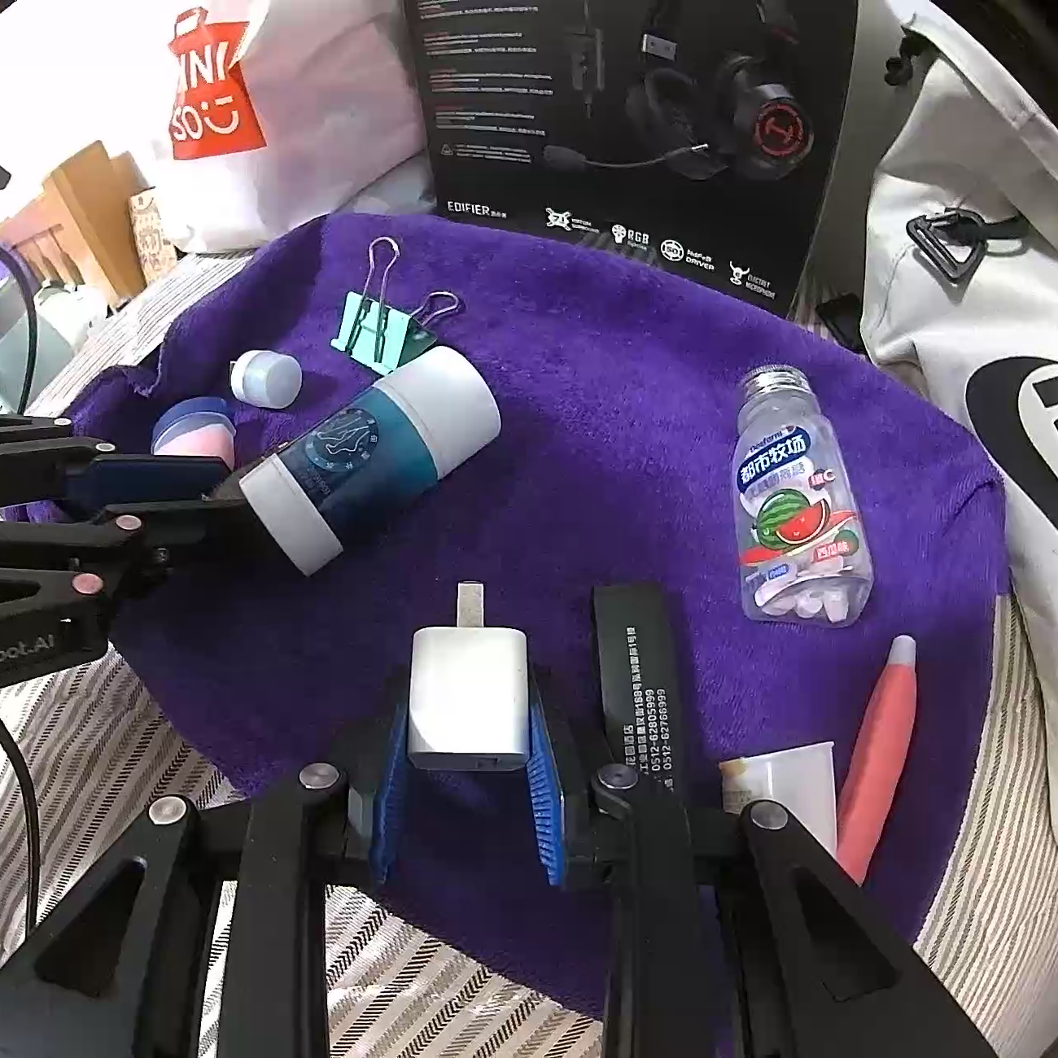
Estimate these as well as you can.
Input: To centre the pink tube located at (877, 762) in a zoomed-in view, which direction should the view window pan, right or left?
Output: right
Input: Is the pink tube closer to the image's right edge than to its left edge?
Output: yes
